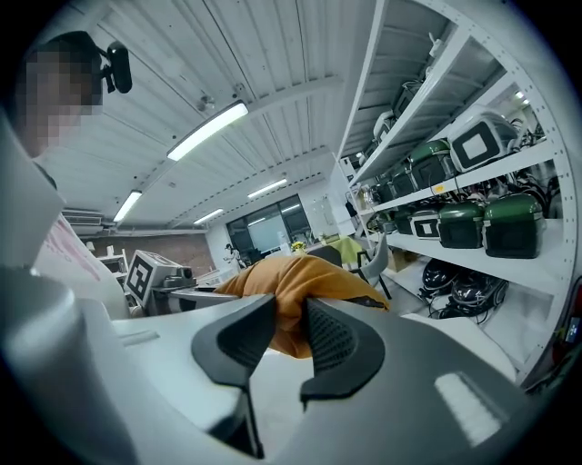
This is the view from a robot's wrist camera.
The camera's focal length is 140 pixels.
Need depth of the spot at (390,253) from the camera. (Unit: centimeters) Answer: About 140.9 cm.
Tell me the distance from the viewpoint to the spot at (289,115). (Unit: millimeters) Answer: The camera is 1923 mm from the spot at (289,115).
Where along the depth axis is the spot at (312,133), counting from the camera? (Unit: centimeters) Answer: About 255.4 cm.
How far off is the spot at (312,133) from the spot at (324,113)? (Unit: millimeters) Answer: Close to 537 mm.
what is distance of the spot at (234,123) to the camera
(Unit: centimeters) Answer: Roughly 150.1 cm from the viewpoint.
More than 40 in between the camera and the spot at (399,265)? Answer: yes
